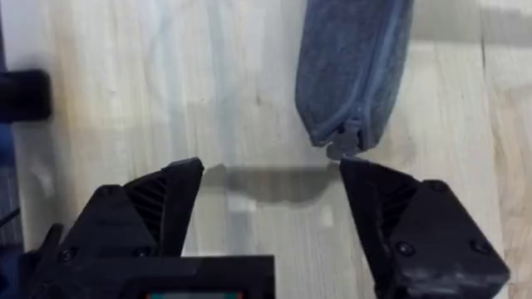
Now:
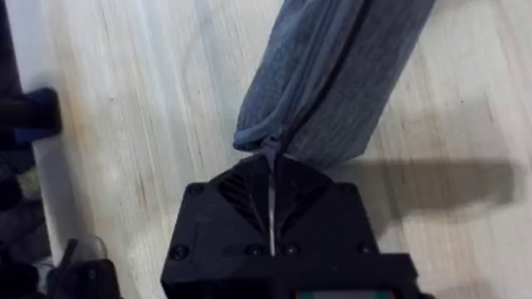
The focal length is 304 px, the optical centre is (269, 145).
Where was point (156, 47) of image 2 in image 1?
[166, 52]
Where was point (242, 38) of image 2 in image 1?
[249, 60]
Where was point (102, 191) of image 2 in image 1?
[90, 179]
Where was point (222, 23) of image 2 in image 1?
[232, 43]
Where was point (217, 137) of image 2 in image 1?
[216, 141]
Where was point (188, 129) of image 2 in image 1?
[189, 130]
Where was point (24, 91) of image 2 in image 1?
[8, 69]
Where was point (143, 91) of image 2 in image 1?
[147, 90]
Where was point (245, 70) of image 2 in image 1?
[249, 87]
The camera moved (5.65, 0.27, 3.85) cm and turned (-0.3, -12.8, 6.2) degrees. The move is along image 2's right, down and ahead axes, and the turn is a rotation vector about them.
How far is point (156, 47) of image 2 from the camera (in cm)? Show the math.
In image 1: (166, 52)
Lens distortion: small
Without the rotation = (166, 52) rotated by (0.3, 12.8, -6.2) degrees = (228, 63)
Shift in x = 228 - 156 = 72 px
Pixels from centre = 228 - 269 = -41 px
Depth = (focal length * move right - pixels from centre * move ahead) / shift = (304 * 5.65 - (-41) * 3.85) / 72 = (1717.6 - (-157.85)) / 72 = 1875.45 / 72 = 26.0 cm
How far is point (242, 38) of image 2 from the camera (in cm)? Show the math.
In image 1: (249, 60)
Lens distortion: small
Without the rotation = (249, 60) rotated by (0.3, 12.8, -6.2) degrees = (308, 57)
Shift in x = 308 - 242 = 66 px
Pixels from centre = 308 - 269 = 39 px
Depth = (focal length * move right - pixels from centre * move ahead) / shift = (304 * 5.65 - 39 * 3.85) / 66 = (1717.6 - 150.15) / 66 = 1567.45 / 66 = 23.7 cm
